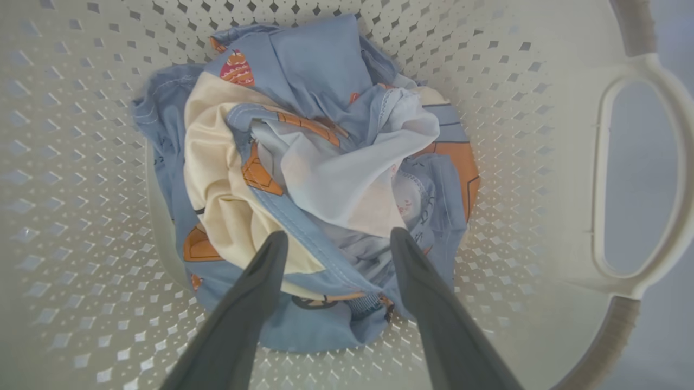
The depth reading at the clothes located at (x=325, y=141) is 14.8 cm.
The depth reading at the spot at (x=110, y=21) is 12.2 cm.
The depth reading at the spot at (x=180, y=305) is 17.1 cm.
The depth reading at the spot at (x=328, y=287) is 13.8 cm.
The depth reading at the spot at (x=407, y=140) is 14.7 cm.
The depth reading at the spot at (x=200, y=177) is 14.4 cm.
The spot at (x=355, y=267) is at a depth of 13.8 cm.
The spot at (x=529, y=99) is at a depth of 15.2 cm.
